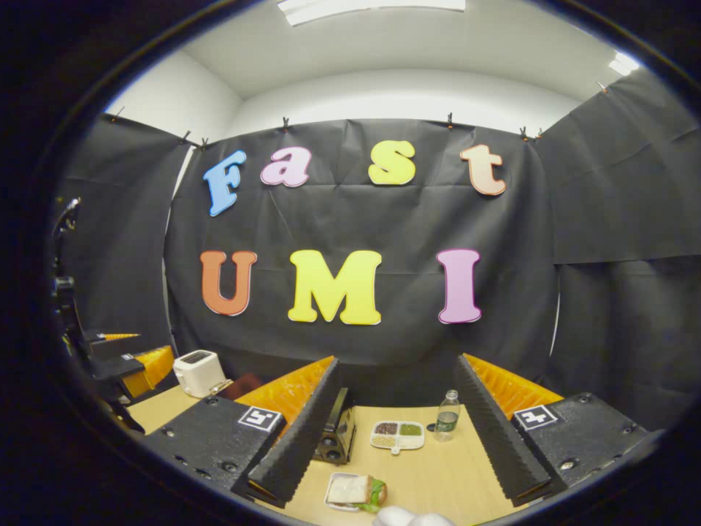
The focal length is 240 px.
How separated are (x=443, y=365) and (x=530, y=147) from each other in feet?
3.909

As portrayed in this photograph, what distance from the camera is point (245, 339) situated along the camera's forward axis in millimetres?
844

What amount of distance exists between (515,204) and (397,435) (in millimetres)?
1038

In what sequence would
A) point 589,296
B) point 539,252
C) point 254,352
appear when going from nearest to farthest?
point 589,296 < point 539,252 < point 254,352

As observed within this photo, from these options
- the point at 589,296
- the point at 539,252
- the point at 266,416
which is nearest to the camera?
the point at 266,416

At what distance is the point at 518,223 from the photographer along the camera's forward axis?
0.726 meters

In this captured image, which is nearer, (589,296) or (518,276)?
(589,296)

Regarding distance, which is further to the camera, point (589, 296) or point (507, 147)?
point (507, 147)

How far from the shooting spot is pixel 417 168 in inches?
32.80

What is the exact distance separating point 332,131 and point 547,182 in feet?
3.277

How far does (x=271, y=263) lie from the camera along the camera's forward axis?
0.863m

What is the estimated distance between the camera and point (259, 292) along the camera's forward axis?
857mm

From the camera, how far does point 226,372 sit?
0.820m

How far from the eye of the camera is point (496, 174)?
76.1cm

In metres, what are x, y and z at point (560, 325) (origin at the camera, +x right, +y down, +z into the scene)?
(0.779, 0.273, 0.584)

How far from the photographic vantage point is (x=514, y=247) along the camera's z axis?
2.377ft

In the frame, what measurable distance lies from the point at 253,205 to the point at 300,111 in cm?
64.8

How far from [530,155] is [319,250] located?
3.505ft

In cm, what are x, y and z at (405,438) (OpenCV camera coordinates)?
(12.9, 59.5, 49.3)

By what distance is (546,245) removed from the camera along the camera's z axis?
675 mm

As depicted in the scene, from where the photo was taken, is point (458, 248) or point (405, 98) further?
point (405, 98)

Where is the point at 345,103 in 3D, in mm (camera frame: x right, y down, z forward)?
(-82, -943, 953)

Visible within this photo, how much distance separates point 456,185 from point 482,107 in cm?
67.2
